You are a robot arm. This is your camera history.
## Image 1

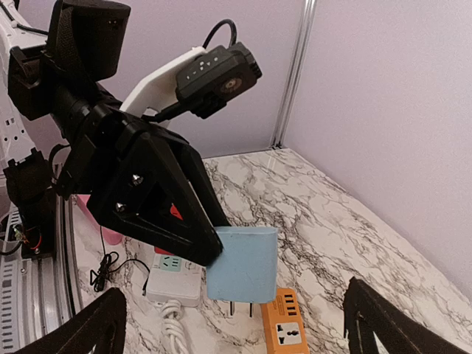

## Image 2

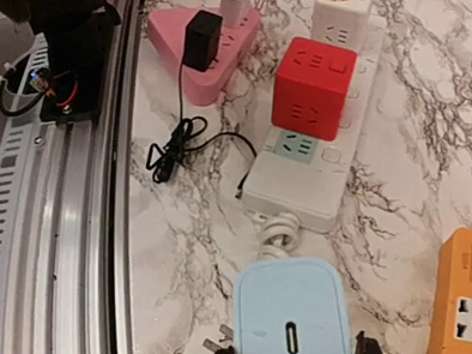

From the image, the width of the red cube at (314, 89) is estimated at 0.058 m.
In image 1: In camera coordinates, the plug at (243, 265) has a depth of 0.135 m.
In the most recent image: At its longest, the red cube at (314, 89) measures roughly 0.083 m.
